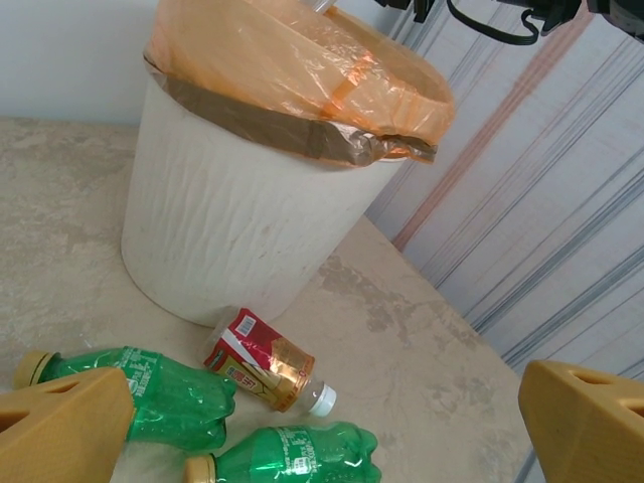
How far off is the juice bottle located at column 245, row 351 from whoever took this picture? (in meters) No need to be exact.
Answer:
The camera is 0.35 m from the juice bottle located at column 245, row 351.
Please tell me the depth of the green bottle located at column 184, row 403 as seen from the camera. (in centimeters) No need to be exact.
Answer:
About 30 cm from the camera.
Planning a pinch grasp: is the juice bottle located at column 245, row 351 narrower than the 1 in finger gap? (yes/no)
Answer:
No
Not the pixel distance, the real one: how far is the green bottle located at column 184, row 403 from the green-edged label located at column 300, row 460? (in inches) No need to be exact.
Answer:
Close to 4 in.
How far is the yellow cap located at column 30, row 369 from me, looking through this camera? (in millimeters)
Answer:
Depth: 281 mm.
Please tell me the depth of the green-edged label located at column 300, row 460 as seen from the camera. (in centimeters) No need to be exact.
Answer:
Its depth is about 29 cm.
